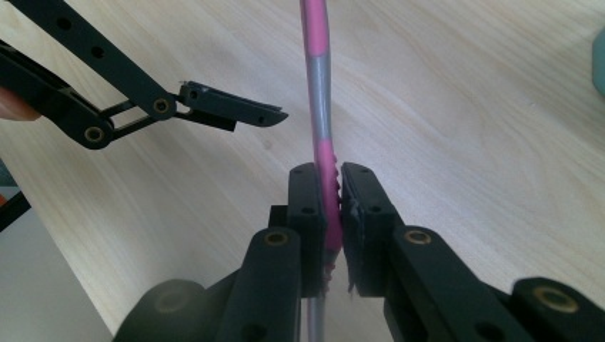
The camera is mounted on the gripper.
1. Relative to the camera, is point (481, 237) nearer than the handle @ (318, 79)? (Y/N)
N.
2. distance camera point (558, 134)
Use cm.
The depth of point (558, 134) is 17.9 cm.
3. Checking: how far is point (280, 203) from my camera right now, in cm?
The z-distance from the camera to point (280, 203) is 19.6 cm.
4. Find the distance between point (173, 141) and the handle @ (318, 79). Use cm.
A straight line from point (173, 141) to the handle @ (318, 79) would be 15.4 cm long.
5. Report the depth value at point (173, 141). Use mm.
In this image, the depth of point (173, 141) is roughly 217 mm.
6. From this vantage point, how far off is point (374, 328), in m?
In this image, the depth of point (374, 328) is roughly 0.171 m.
